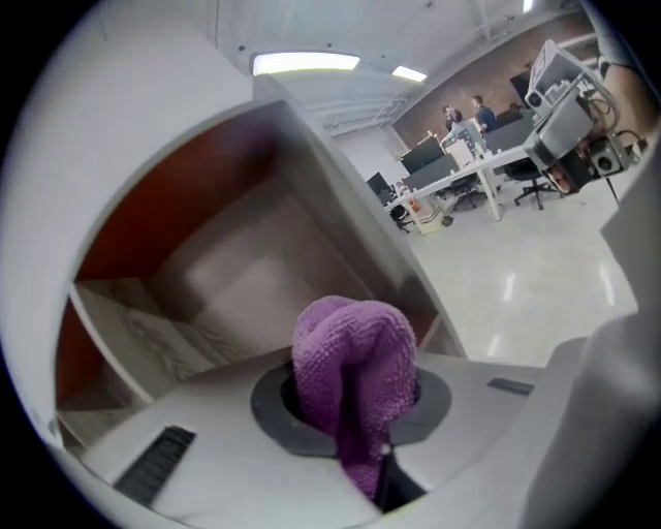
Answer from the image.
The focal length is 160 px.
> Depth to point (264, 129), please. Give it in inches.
4.8 inches
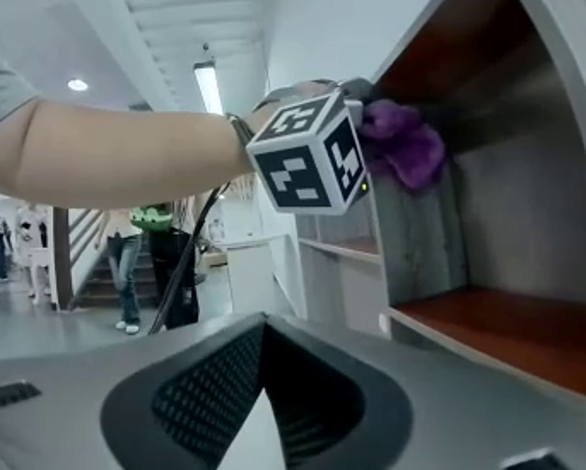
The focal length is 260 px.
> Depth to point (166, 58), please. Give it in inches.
76.9 inches
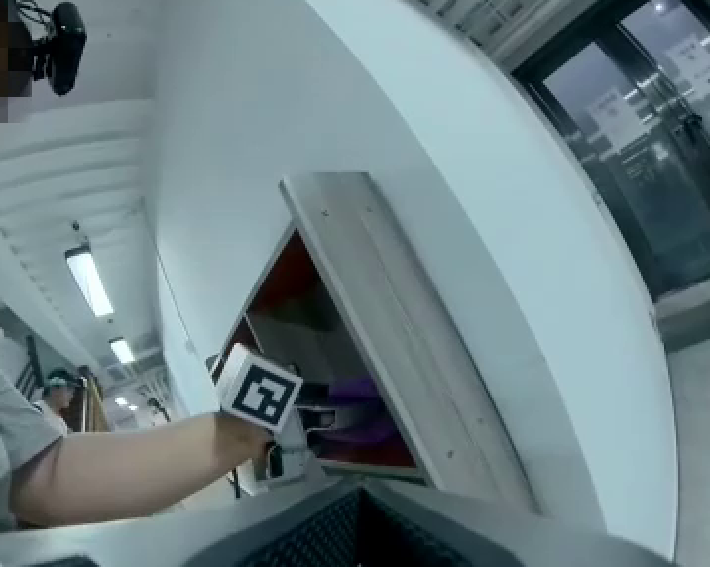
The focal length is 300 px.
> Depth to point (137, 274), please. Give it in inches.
109.7 inches
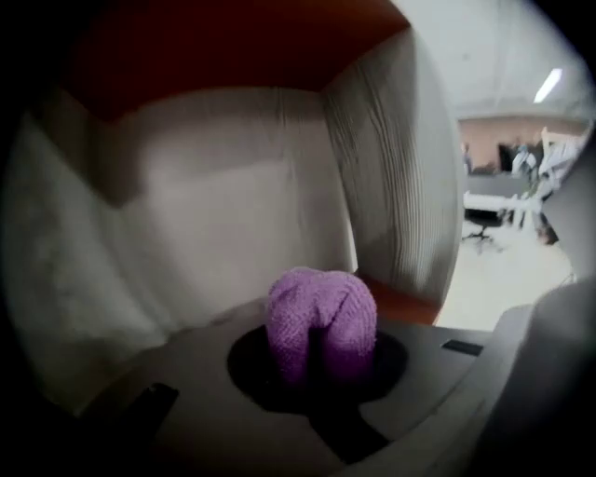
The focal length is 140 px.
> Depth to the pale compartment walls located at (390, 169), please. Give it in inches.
4.4 inches
